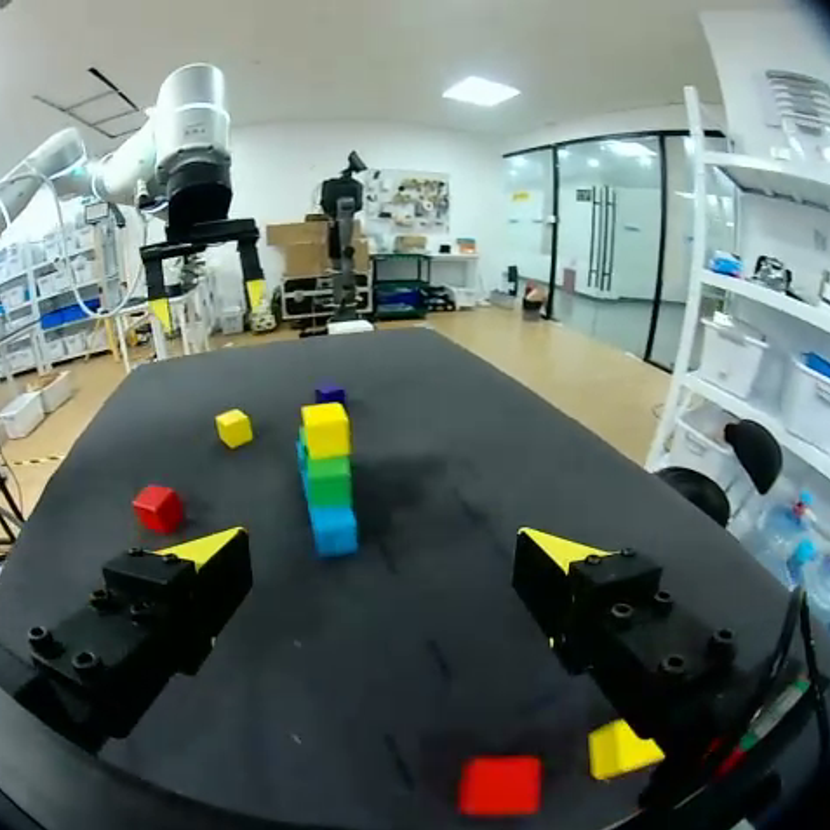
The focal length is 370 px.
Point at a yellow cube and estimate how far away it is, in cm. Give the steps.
Position in the image: (324, 421)
Edge pixels: (324, 405), (329, 457)
Span in pixels = √((329 − 324)² + (457 − 405)²) = 52 px
True span ≈ 3.9 cm
Depth = focal length × true span ÷ span in pixels = 370 × 3.9 ÷ 52 = 27.8 cm
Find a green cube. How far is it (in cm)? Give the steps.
Position in the image: (327, 474)
Edge pixels: (329, 460), (329, 505)
Span in pixels = 505 − 460 = 45 px
True span ≈ 3.4 cm
Depth = focal length × true span ÷ span in pixels = 370 × 3.4 ÷ 45 = 28.0 cm
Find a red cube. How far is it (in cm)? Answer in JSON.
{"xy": [159, 508], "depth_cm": 25.3}
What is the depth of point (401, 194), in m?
4.119
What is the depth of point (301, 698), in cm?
15.2
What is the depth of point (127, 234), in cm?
298.3
